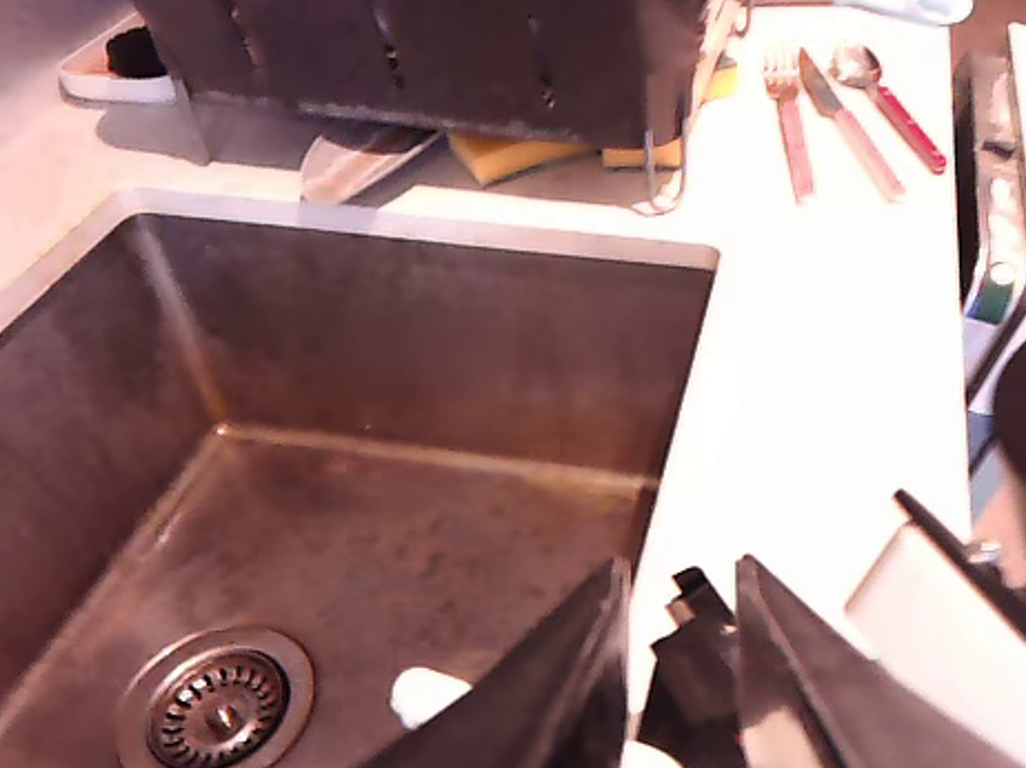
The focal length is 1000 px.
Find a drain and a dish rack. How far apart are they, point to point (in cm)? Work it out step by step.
Drain: pixel (218, 706), depth: about 60.2 cm
Dish rack: pixel (574, 41), depth: about 53.8 cm
Difference in the image plane: about 43.5 cm
Depth difference = 60.2 - 53.8 = 6.4 cm
Straight-line distance = sqrt(difference in the image plane^2 + depth difference^2) = sqrt(43.5^2 + 6.4^2) = 44.0 cm
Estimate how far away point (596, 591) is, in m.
0.120
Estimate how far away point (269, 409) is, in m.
0.764
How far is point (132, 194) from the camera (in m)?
0.656
